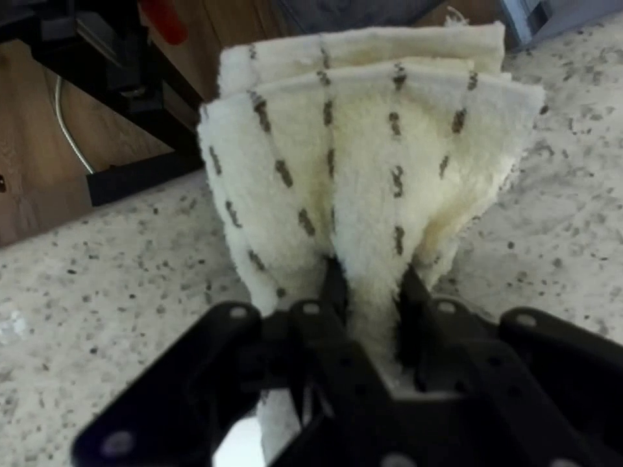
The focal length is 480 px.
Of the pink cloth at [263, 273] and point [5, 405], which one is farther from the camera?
not visible

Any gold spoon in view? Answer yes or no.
no

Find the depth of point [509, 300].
17.9 centimeters

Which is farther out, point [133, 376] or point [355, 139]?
point [133, 376]

